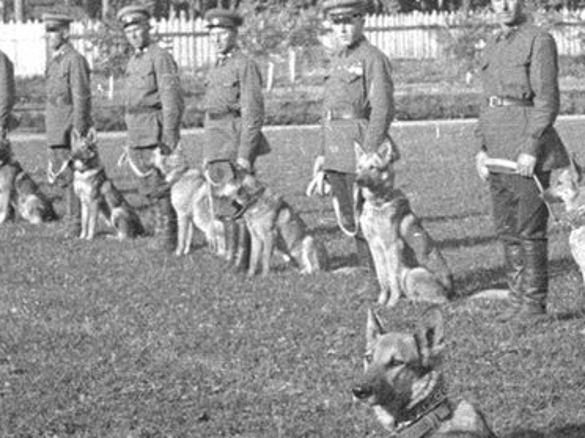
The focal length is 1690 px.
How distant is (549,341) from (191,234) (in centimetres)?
612

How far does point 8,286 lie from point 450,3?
1454 inches

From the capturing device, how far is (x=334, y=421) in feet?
28.5

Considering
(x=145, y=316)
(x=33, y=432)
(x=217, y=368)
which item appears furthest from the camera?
(x=145, y=316)

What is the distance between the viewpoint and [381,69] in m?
13.3

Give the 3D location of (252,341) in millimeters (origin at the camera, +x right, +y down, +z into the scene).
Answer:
(-261, 805, 11092)

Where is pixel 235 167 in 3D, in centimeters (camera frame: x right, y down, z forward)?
(-50, -46, 1498)

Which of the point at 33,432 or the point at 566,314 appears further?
the point at 566,314

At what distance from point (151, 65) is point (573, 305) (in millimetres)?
5848

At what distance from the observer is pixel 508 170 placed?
37.6 feet

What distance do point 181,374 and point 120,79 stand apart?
119 feet

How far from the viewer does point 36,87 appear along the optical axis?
150 ft

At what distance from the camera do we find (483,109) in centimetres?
1174

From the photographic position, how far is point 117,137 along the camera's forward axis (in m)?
33.2

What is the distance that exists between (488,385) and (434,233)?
761cm

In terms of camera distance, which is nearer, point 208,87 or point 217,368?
point 217,368

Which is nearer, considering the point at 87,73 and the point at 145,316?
the point at 145,316

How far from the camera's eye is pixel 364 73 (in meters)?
13.4

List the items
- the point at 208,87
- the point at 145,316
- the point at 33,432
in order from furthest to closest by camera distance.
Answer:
the point at 208,87 > the point at 145,316 > the point at 33,432

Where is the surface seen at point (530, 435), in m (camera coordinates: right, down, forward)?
(1.17, 1.07, 8.25)

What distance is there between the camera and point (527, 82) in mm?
11340

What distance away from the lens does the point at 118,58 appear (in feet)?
148

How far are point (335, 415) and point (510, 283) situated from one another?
356 cm
